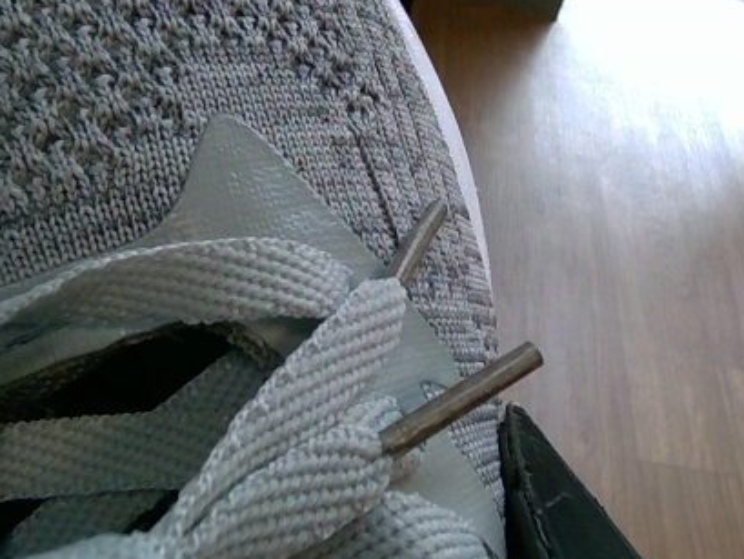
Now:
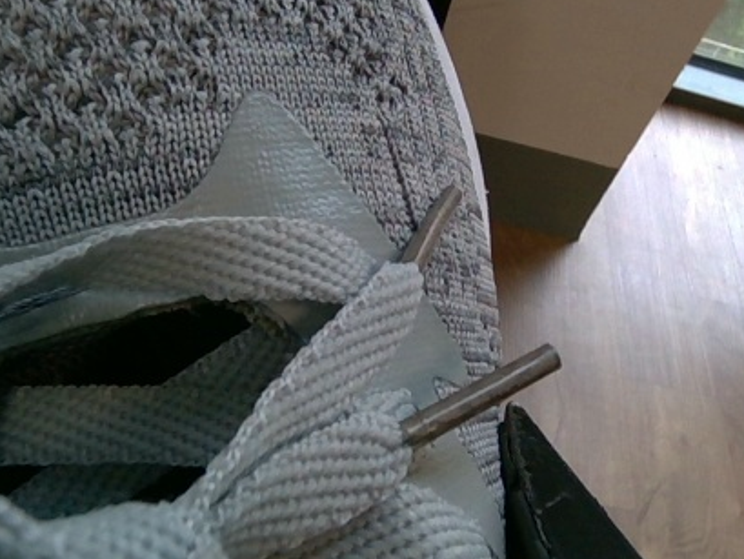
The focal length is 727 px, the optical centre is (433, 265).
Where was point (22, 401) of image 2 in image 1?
moved
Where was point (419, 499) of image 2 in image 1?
moved
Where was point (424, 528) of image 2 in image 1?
moved
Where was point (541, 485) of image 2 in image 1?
on the gripper
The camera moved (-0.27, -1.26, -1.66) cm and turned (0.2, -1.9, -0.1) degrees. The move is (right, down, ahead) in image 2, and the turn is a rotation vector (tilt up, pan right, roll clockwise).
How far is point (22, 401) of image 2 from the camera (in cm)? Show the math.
In image 1: it moved, so can't triangulate
Estimated depth ~ 7.2 cm
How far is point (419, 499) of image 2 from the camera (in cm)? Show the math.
In image 1: it moved, so can't triangulate
Estimated depth ~ 7.2 cm
